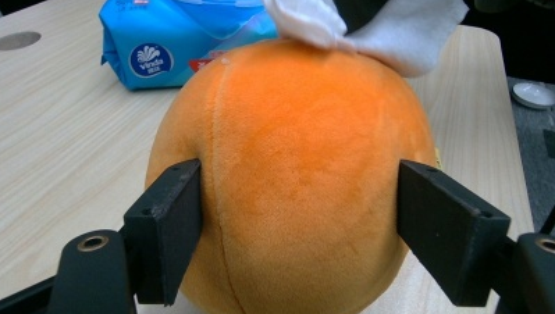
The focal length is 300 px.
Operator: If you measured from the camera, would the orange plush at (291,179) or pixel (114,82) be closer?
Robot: orange plush at (291,179)
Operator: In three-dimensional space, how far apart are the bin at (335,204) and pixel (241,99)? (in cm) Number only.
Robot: Not in this picture
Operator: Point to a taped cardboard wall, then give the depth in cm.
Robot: Not in the image
